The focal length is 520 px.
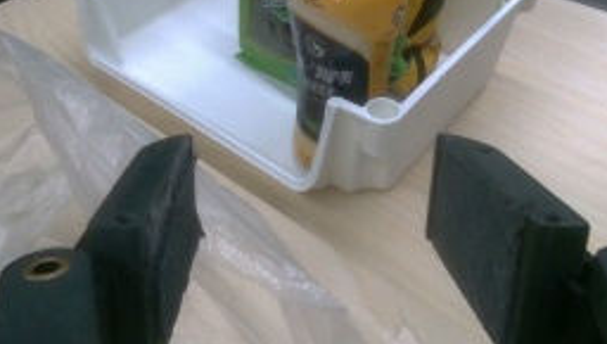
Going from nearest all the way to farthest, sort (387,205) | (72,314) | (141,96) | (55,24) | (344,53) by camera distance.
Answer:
(72,314), (344,53), (387,205), (141,96), (55,24)

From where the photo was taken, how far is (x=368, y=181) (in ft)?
1.00

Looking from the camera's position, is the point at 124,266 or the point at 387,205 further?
the point at 387,205

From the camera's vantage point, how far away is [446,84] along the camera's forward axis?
11.35 inches

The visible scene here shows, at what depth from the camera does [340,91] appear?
0.900 ft

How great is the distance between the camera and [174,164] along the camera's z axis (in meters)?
0.09

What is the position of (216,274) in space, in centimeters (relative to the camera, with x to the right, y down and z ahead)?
(-4.8, 5.6, 28.5)

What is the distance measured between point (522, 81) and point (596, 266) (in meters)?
0.35

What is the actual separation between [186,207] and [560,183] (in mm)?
292

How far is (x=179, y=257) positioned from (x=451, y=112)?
28.6 centimetres

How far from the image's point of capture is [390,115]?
0.26 metres

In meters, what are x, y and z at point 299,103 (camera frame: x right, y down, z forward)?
(-0.002, -0.040, 0.299)

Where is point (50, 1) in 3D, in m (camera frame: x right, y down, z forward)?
(-0.255, -0.172, 0.493)

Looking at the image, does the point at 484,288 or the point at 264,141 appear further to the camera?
the point at 264,141

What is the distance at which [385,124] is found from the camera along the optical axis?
247 mm

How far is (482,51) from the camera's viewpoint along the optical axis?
313mm

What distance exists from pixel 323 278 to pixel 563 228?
220mm

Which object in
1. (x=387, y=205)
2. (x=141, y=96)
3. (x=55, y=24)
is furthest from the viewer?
(x=55, y=24)

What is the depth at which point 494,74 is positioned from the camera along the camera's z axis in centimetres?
39.3

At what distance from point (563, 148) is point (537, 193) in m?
0.30

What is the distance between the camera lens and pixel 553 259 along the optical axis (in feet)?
0.24

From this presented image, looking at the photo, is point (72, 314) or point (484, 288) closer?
point (72, 314)
